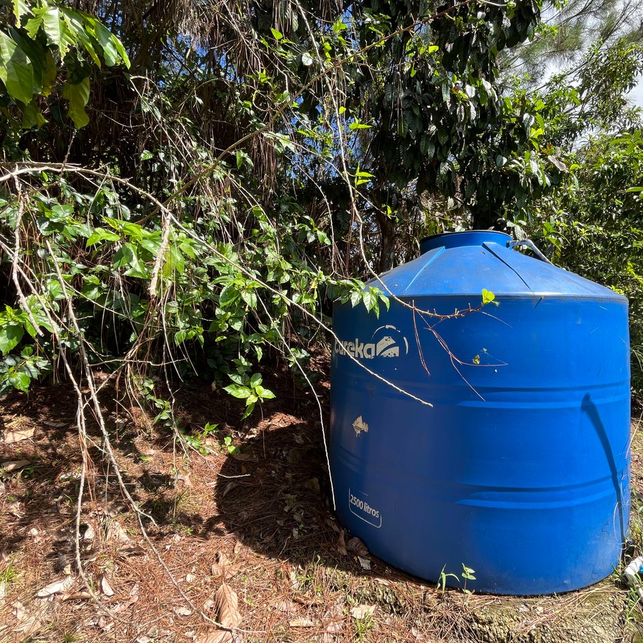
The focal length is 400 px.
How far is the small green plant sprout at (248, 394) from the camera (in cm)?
216.6
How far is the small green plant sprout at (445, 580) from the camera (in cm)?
188.7
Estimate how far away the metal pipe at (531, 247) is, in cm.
242.0
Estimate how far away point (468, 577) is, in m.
1.856
